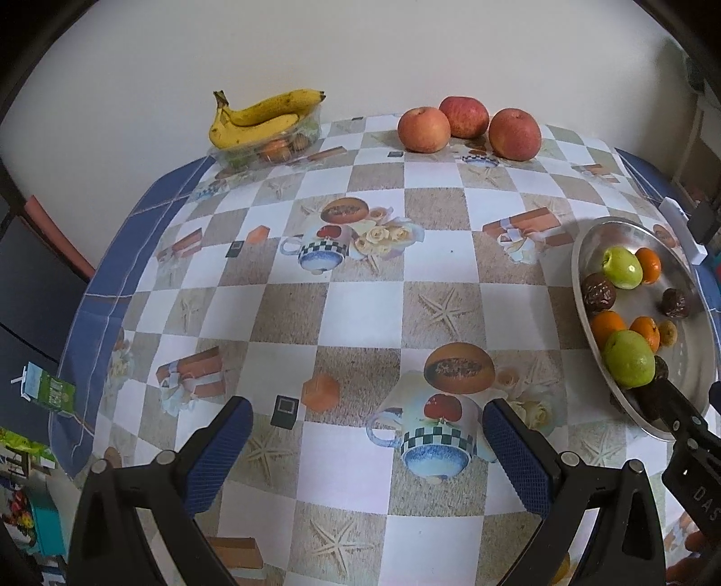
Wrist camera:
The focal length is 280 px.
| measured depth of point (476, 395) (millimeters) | 179 |
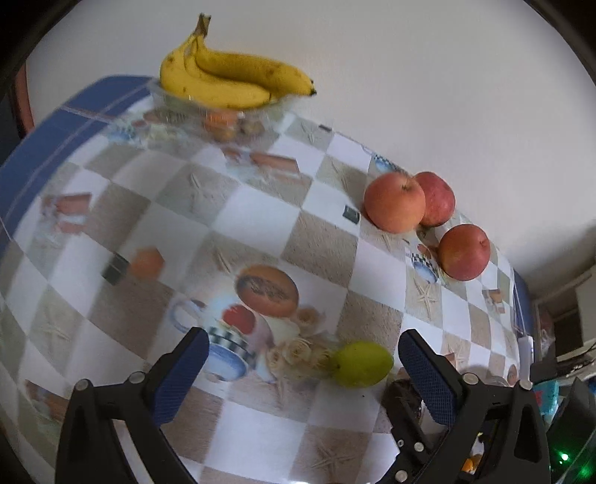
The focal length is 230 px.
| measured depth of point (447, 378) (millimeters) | 63 |
